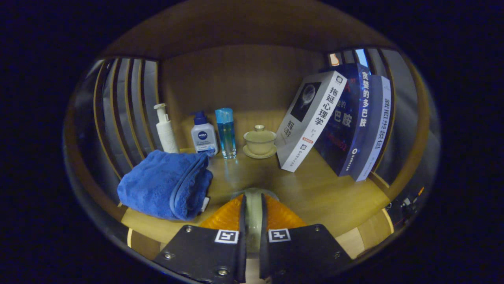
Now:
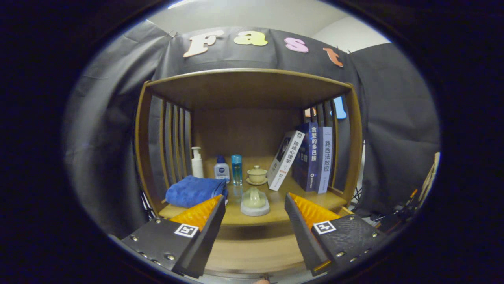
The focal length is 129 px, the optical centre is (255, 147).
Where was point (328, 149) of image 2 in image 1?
[386, 112]
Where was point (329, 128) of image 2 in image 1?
[387, 81]
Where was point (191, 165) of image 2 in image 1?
[157, 133]
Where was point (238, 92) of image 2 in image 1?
[224, 8]
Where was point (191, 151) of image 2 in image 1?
[155, 112]
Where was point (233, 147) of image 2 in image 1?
[221, 98]
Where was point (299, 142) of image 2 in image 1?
[338, 91]
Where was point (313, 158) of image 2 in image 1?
[362, 123]
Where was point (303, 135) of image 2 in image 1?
[345, 80]
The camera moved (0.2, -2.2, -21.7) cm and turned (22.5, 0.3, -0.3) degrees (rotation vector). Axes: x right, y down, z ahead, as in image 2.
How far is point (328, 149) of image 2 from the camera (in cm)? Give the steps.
In image 1: (386, 112)
Lens distortion: too large to triangulate
Depth by eye ≈ 36.5 cm
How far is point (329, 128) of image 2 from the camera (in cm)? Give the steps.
In image 1: (387, 81)
Lens distortion: too large to triangulate
Depth by eye ≈ 36.3 cm
